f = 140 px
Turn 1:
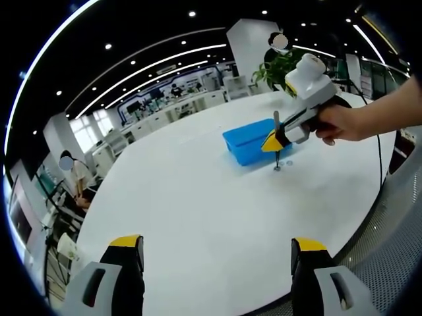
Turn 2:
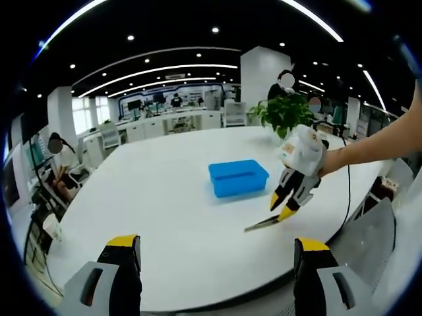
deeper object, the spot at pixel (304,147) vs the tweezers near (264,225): the tweezers near (264,225)
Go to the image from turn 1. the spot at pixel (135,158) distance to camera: 0.635 m
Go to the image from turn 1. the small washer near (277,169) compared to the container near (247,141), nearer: the small washer
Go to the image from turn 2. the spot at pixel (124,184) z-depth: 0.461 m
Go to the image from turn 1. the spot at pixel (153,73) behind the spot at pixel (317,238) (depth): 3.829 m
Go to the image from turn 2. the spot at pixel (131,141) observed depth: 2.346 m
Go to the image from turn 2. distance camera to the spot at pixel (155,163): 0.613 m
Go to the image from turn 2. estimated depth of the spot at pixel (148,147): 0.857 m
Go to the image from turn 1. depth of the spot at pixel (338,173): 0.216 m
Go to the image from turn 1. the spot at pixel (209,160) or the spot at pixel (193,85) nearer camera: the spot at pixel (209,160)
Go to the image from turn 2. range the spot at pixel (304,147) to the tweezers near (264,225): 0.204 m
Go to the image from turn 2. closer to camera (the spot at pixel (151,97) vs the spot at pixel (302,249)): the spot at pixel (302,249)
